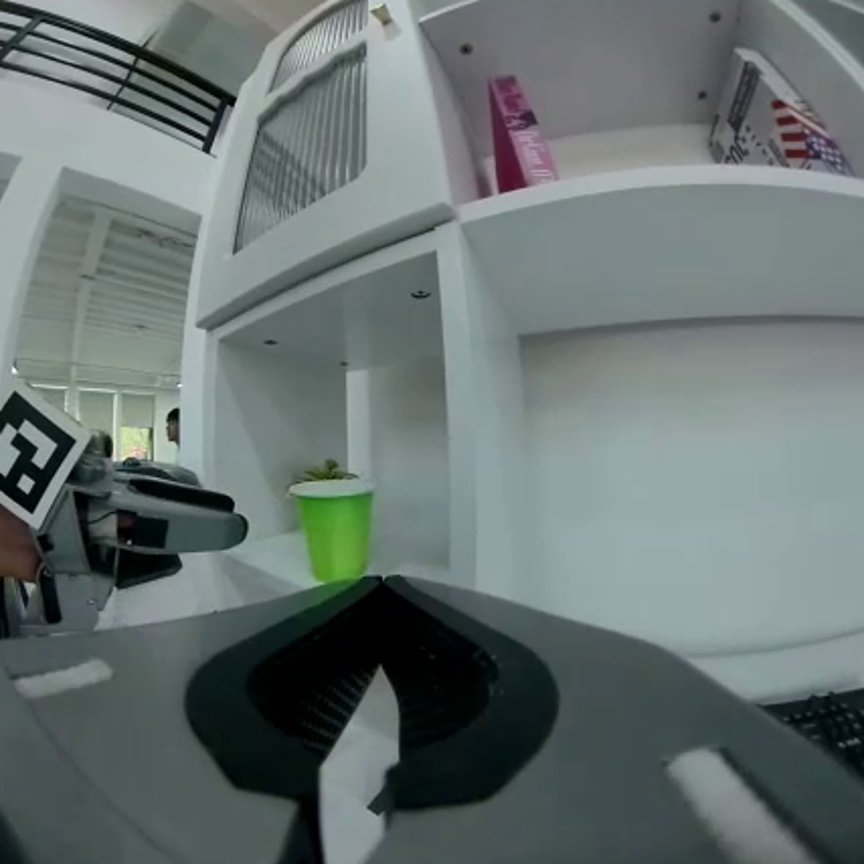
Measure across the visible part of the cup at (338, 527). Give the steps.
Actual size ≈ 5.5 cm
Edges: (302, 532), (371, 524)
Size in the image = √((371 - 302)² + (532 - 524)²) = 69 px
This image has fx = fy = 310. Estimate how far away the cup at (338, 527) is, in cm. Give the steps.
Depth = focal length · actual size / size in the image = 310 · 5.5 / 69 = 24.7 cm
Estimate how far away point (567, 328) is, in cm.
33.8
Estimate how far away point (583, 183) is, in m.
0.127
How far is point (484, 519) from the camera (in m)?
0.165
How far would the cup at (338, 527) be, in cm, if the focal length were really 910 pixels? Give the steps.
Depth = focal length · actual size / size in the image = 910 · 5.5 / 69 = 72.5 cm
